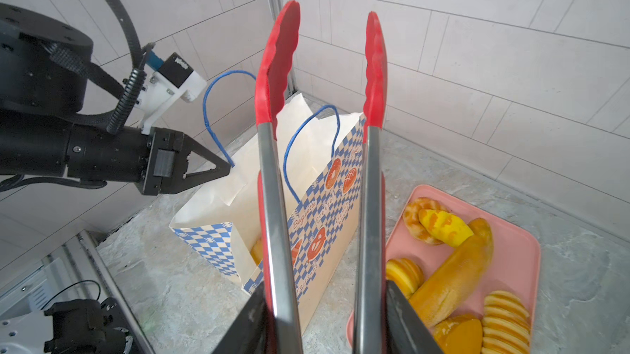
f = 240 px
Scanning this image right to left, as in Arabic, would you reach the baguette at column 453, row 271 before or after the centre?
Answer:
before
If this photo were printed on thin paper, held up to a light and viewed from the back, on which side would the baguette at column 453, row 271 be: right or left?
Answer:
left
